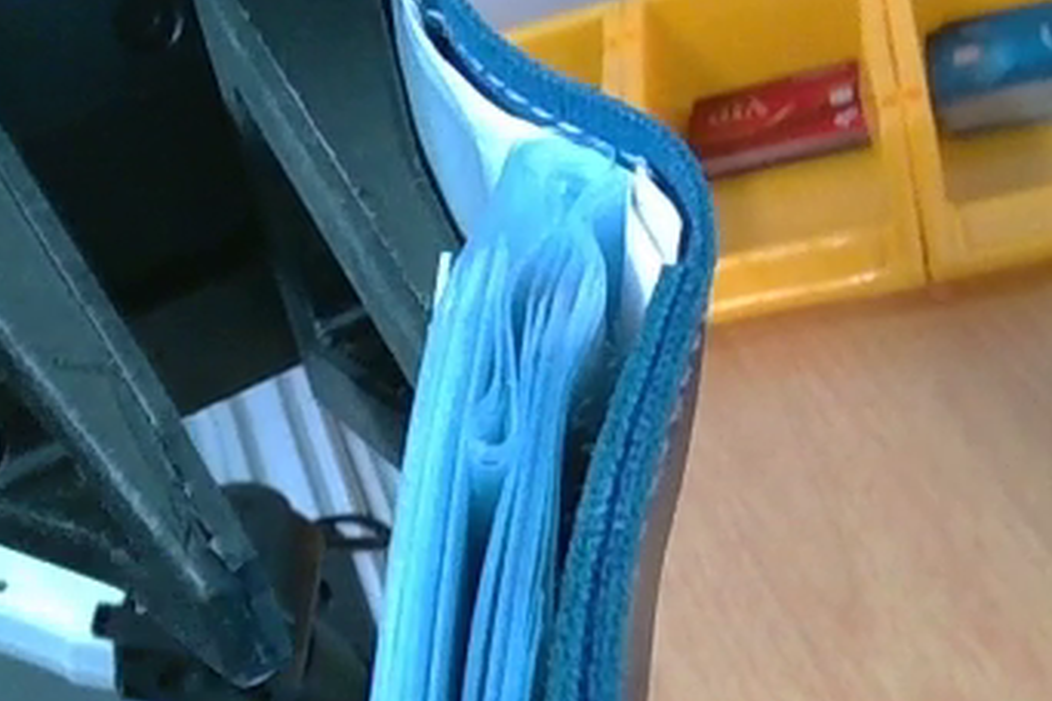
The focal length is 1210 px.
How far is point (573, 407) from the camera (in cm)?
7.2
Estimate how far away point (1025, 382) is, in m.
0.497
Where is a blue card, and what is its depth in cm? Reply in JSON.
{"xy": [1044, 56], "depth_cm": 54.3}
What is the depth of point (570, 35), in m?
0.612
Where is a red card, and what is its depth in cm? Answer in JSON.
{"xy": [776, 112], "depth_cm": 60.5}
